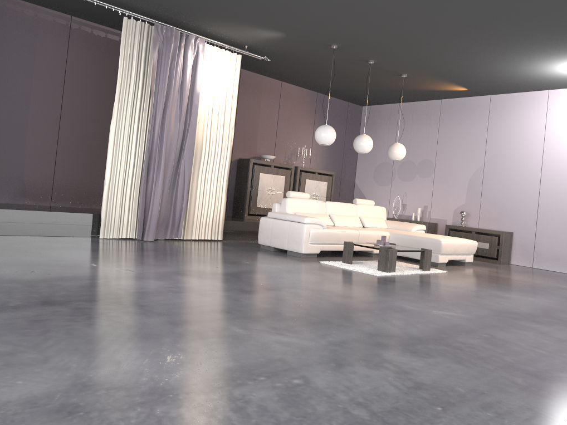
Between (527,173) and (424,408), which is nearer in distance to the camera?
(424,408)

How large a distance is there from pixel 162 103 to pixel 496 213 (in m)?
6.05

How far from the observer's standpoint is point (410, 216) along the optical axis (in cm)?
1011

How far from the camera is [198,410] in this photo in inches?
68.3

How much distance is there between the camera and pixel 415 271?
20.2ft

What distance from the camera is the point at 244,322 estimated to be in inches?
116

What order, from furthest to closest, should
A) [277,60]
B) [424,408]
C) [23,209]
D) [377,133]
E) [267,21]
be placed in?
[377,133] > [277,60] > [267,21] > [23,209] > [424,408]

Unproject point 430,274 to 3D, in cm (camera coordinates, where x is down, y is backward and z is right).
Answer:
(76, -604, 179)

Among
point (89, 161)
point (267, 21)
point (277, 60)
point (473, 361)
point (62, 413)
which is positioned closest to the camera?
point (62, 413)

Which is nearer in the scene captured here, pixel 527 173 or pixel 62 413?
pixel 62 413

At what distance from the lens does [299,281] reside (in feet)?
15.2

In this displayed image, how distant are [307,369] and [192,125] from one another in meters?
5.13

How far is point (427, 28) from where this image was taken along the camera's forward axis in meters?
5.95

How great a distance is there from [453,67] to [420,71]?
1.83 feet

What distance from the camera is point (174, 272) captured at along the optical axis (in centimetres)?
441

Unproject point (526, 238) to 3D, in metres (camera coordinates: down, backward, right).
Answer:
(0.44, -8.40, 4.11)

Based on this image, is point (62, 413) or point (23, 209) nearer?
point (62, 413)

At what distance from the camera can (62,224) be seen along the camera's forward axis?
6081 mm

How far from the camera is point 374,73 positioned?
8.25 meters

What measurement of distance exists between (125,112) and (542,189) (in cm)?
671

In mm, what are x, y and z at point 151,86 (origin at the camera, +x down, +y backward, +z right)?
(-1633, -6327, -1709)

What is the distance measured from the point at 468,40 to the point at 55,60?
5.56m

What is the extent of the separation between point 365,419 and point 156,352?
1.00m
